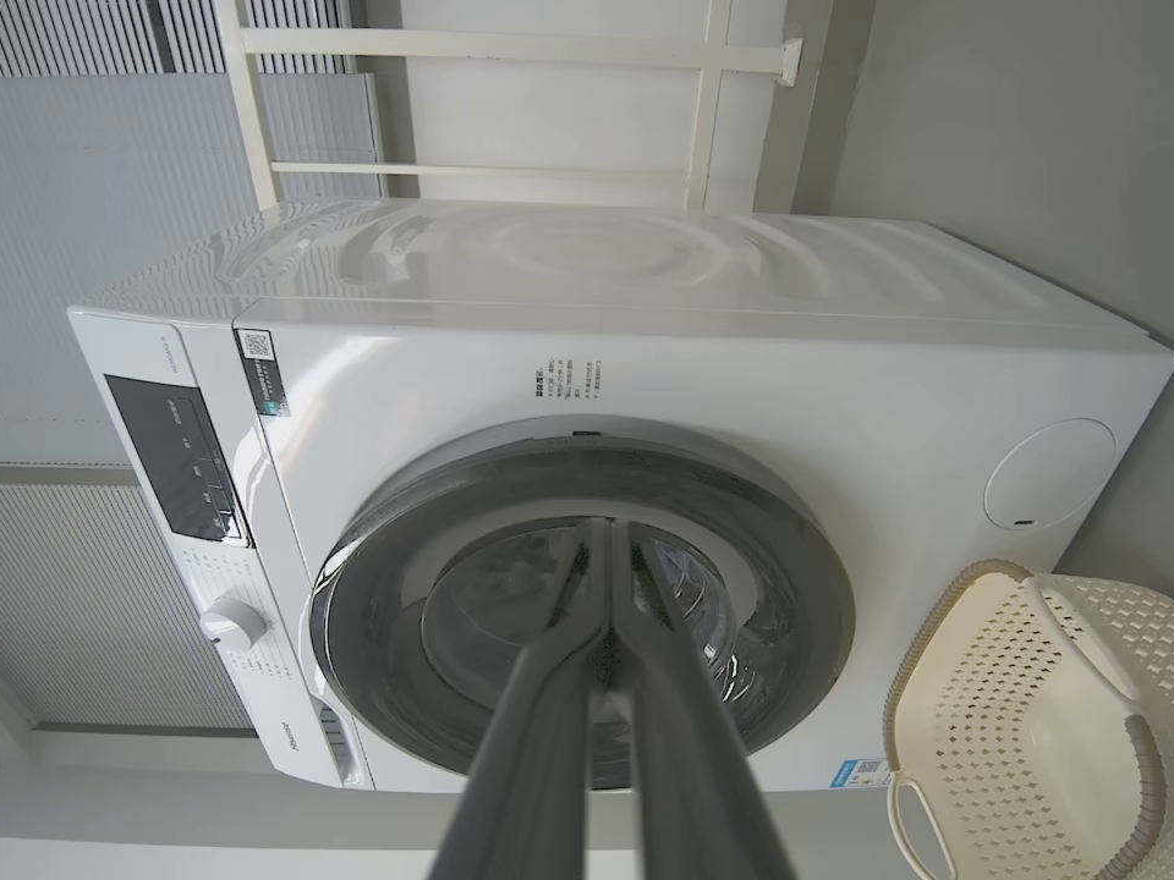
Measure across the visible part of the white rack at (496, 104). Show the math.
Physical size ≈ 77.3 cm
Opposite edges: (236, 104), (717, 104)
Apparent size = 717 - 236 = 481 px
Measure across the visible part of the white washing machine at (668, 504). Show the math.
Physical size ≈ 75.1 cm
Opposite edges: (143, 486), (1082, 519)
Apparent size = √((1082 - 143)² + (519 - 486)²) = 940 px
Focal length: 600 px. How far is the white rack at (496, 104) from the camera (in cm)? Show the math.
Distance = focal length · physical size / apparent size = 600 · 77.3 / 481 = 96.4 cm
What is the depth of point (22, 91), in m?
0.956
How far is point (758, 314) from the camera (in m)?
0.430
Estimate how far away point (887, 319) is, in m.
0.436
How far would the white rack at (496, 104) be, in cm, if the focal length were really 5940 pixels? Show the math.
Distance = focal length · physical size / apparent size = 5940 · 77.3 / 481 = 954.6 cm
